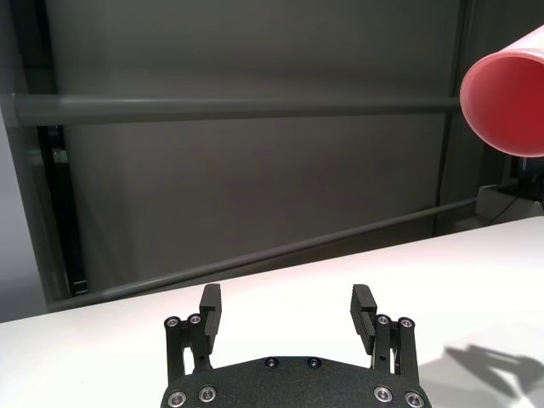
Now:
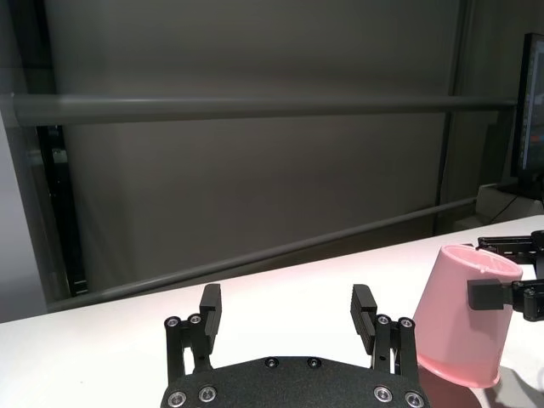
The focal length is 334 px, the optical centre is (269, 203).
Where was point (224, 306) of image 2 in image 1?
[224, 306]
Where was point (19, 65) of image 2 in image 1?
[20, 64]
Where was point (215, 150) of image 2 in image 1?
[215, 150]
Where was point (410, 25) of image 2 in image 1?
[411, 25]
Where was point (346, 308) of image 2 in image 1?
[346, 308]
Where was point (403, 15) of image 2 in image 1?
[403, 16]
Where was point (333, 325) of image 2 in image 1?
[334, 326]
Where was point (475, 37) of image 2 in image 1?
[475, 38]
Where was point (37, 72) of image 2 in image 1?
[38, 72]
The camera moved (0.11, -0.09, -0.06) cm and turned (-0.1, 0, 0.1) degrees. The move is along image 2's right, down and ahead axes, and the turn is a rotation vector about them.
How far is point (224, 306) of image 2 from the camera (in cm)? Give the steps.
Same point in image 1: (224, 306)
Lens distortion: small
Corrected for the turn = (224, 306) rotated by (0.1, 0, -0.1) degrees = (224, 305)
Disparity in y = 305 - 306 = -1 px, too small to triangulate
Depth ≈ 39.6 cm
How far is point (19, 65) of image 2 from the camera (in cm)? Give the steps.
Same point in image 1: (20, 64)
Lens distortion: small
Corrected for the turn = (20, 64) rotated by (0.1, 0, -0.1) degrees = (20, 64)
Disparity in x = 20 - 19 = 1 px, too small to triangulate
Depth ≈ 66.3 cm
